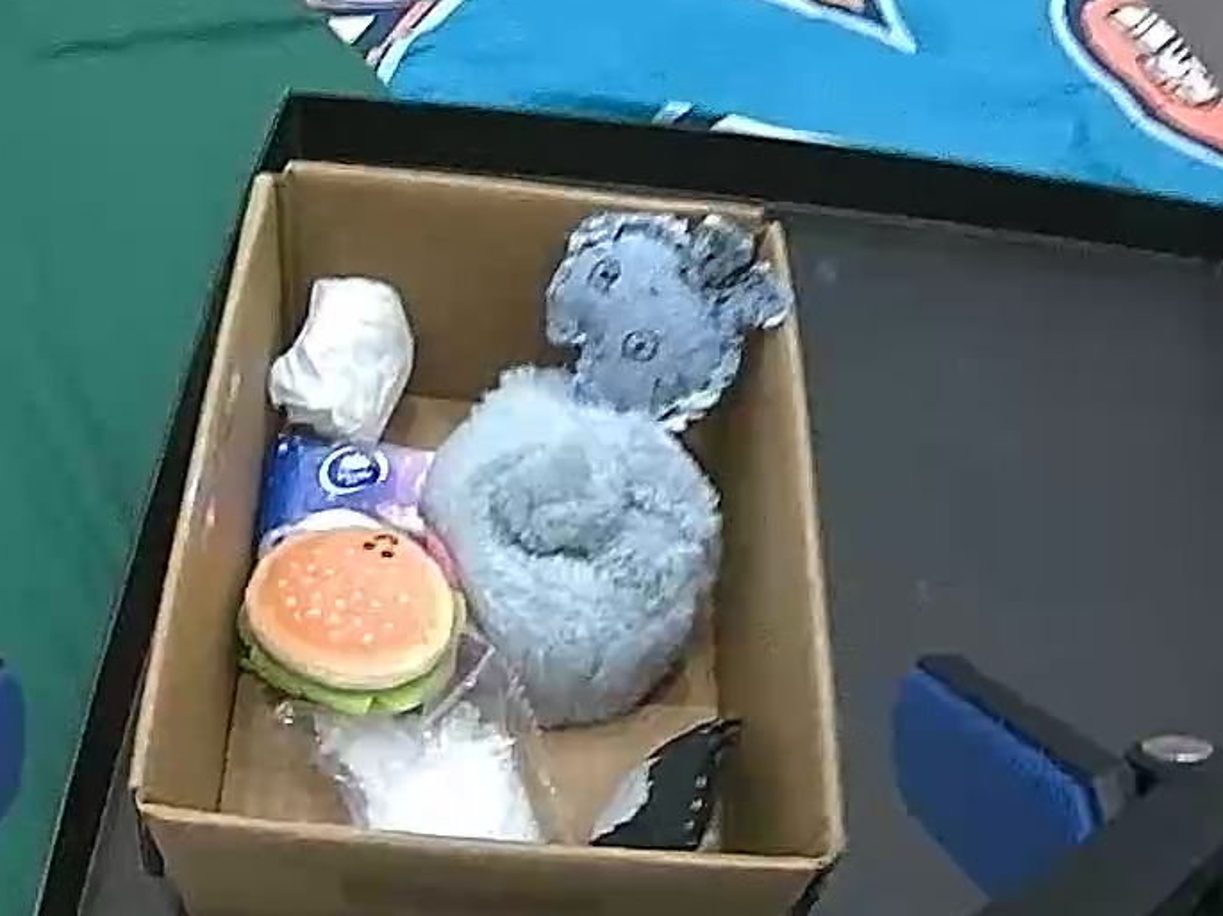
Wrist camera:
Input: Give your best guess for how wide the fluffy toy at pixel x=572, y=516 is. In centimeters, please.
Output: 7.1 centimetres or so.
